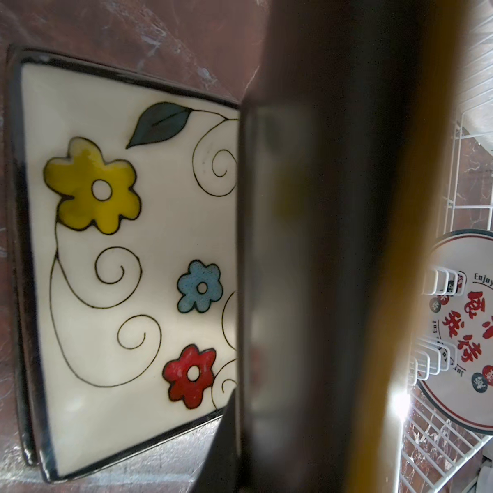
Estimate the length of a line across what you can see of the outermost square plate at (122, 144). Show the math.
Physical size ≈ 21.8 cm
Edges: (121, 70), (121, 459)
Size in the image = 459 − 70 = 389 px
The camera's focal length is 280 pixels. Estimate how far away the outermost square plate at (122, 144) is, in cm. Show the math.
Distance from the camera = focal length × physical size ÷ size in the image = 280 × 21.8 ÷ 389 = 15.7 cm
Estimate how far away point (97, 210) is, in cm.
16.1
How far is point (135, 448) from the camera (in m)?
0.17
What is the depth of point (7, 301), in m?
0.16
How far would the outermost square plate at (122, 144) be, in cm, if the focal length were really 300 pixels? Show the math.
Distance from the camera = focal length × physical size ÷ size in the image = 300 × 21.8 ÷ 389 = 16.8 cm
